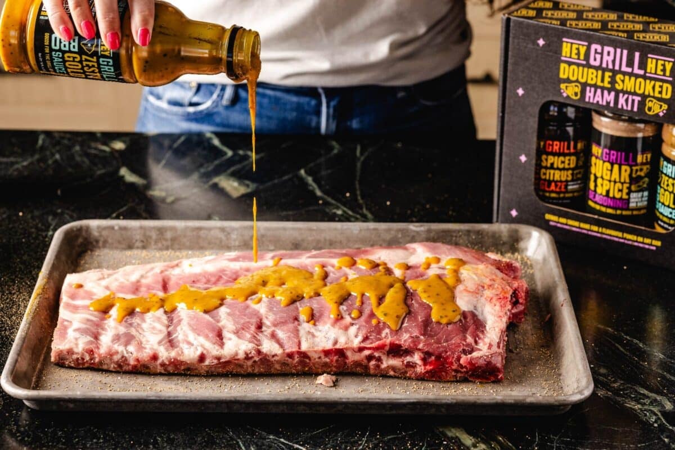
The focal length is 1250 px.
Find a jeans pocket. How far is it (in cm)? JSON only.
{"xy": [184, 97], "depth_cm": 137.9}
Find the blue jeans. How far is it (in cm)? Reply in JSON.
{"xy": [311, 109], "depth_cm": 135.8}
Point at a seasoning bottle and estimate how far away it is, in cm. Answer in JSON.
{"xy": [621, 167], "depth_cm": 112.4}
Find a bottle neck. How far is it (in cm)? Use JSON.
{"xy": [241, 54], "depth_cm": 100.8}
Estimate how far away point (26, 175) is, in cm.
132.4
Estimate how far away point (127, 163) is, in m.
1.346
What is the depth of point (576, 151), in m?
1.153
